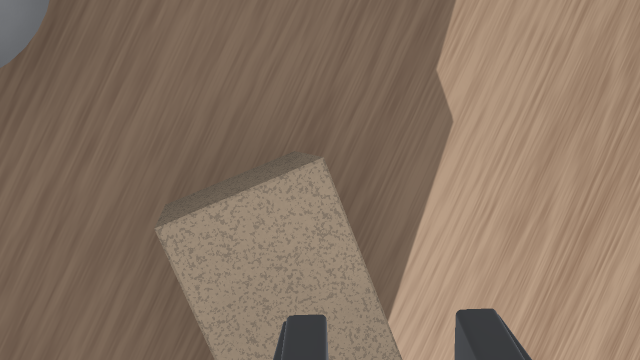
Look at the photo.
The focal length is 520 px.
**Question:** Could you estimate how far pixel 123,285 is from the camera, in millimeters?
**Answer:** 175 millimeters

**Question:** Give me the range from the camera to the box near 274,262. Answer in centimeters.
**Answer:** 14 centimeters

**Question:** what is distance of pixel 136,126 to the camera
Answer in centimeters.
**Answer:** 17 centimeters

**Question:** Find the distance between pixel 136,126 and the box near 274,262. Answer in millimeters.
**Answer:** 70 millimeters

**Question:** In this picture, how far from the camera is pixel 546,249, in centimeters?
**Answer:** 21 centimeters

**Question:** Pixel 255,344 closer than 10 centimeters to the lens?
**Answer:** no

